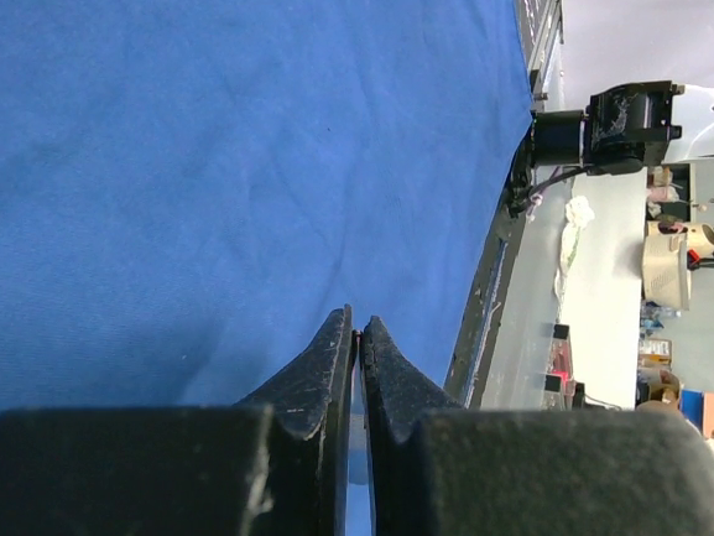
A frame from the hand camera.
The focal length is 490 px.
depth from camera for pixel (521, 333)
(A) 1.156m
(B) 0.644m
B

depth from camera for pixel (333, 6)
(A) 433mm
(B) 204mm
B

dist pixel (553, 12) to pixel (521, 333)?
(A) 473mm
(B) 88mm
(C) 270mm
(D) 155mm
A

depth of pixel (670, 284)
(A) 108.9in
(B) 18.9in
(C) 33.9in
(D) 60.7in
A

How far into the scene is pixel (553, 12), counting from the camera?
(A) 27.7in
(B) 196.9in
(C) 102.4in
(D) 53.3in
A

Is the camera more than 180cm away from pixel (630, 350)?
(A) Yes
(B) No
A

